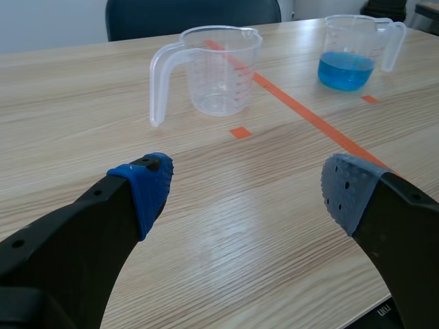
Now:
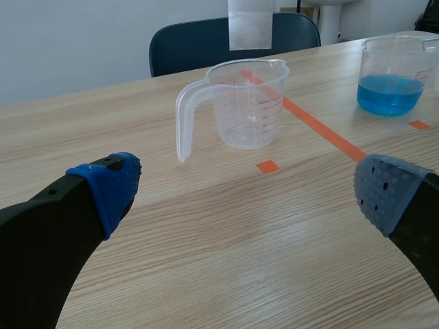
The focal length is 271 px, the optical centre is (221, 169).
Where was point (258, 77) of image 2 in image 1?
[231, 45]
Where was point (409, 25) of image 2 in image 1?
[356, 10]
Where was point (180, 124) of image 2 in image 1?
[155, 87]
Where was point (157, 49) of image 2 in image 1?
[114, 13]
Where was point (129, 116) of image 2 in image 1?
[91, 81]
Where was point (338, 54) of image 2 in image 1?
[297, 31]
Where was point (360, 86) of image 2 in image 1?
[321, 61]
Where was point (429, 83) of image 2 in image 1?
[376, 64]
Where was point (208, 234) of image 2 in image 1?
[189, 193]
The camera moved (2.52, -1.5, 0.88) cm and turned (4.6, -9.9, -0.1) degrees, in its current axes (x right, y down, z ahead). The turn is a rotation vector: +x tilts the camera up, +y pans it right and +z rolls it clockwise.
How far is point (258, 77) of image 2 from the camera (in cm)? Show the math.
Same point in image 1: (231, 45)
Lens distortion: small
With the camera's turn undone = (231, 45) rotated by (-4.6, 9.9, 0.1) degrees = (278, 68)
Disparity in x = 278 - 258 = 20 px
Pixels from centre = 278 - 221 = 57 px
Depth = (focal length * move right - pixels from centre * move ahead) / disparity = (271 * 2.52 - 57 * 0.88) / 20 = (682.92 - 50.16) / 20 = 632.76 / 20 = 31.6 cm
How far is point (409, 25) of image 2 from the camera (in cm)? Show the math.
Same point in image 1: (356, 10)
Lens distortion: small
With the camera's turn undone = (356, 10) rotated by (-4.6, 9.9, 0.1) degrees = (413, 23)
Disparity in x = 413 - 409 = 4 px, too small to triangulate
Depth ~ 194.2 cm
